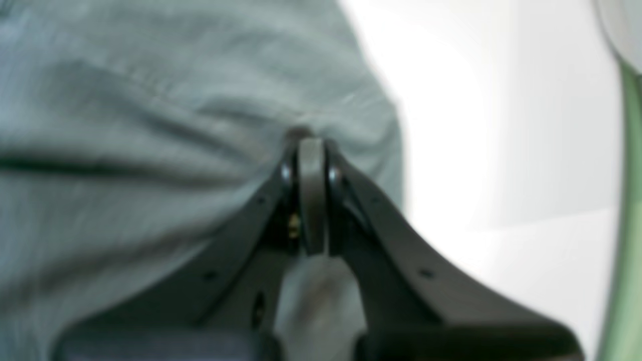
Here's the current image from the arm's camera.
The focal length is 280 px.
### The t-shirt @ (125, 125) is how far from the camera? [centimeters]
11.4 cm

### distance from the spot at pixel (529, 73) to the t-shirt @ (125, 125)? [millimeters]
244 mm

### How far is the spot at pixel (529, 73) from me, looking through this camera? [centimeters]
18.9 cm

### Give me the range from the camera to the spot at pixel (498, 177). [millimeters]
164 mm

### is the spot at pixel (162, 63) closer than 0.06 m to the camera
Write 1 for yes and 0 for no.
0

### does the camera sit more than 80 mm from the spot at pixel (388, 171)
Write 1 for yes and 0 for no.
1

